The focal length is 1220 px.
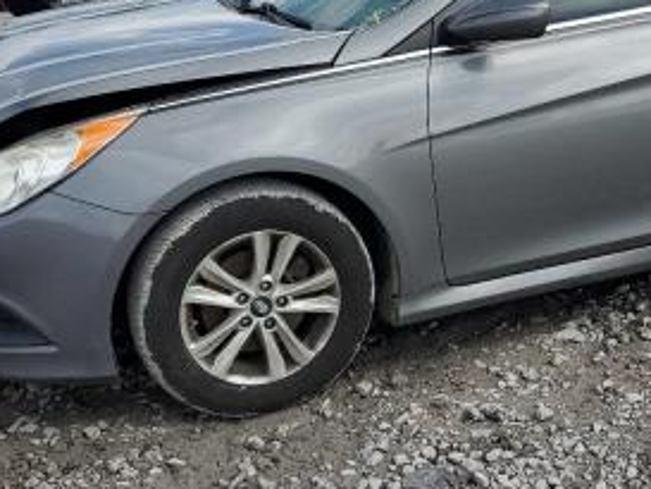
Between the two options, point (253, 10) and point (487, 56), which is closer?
point (487, 56)

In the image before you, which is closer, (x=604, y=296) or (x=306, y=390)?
(x=306, y=390)

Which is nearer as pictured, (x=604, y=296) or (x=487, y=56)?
(x=487, y=56)

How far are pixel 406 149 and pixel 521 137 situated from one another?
0.37 m

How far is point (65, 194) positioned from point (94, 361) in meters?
0.48

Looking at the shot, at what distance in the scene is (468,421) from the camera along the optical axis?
365 centimetres

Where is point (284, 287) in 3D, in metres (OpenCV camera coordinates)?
(-0.11, 0.12, 3.62)

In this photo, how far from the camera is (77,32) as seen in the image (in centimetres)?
428

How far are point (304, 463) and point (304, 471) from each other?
0.04 meters

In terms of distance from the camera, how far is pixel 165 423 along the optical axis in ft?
12.4

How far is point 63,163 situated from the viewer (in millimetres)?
3488

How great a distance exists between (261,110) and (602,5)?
1.17m

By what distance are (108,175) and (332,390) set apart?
3.24 ft

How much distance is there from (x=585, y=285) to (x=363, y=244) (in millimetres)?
868

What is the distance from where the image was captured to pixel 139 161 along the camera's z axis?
3.46 metres

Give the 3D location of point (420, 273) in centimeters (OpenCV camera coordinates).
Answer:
(29, 9, 373)

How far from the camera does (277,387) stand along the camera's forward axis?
3.69 metres

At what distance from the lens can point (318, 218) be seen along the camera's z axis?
11.7ft

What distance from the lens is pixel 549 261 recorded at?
3.85m

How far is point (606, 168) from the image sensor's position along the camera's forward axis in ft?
12.4

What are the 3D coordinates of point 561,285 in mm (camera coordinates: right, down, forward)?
(757, 133, 3891)
